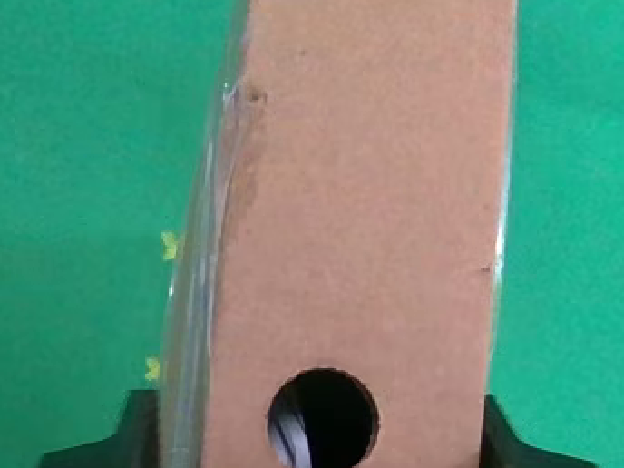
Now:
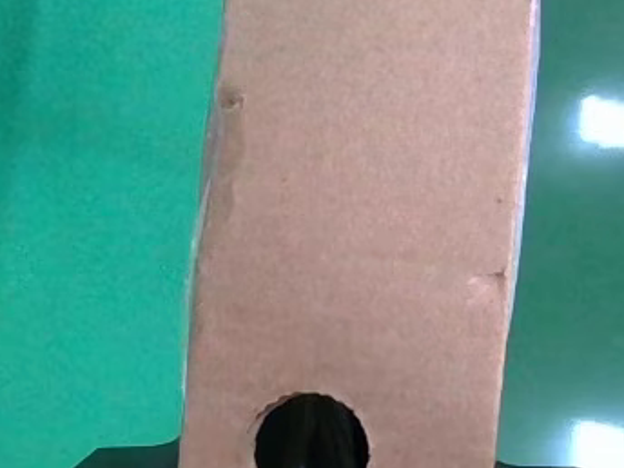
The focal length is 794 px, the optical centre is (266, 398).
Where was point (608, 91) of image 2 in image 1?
out of view
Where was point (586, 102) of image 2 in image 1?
out of view
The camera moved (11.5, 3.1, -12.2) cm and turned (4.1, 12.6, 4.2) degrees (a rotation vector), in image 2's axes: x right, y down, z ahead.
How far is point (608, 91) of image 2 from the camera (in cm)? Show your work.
Match in image 1: out of view, so can't triangulate
Depth ~ 69.3 cm
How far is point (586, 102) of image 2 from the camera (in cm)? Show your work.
Match in image 1: out of view, so can't triangulate
Depth ~ 68.4 cm
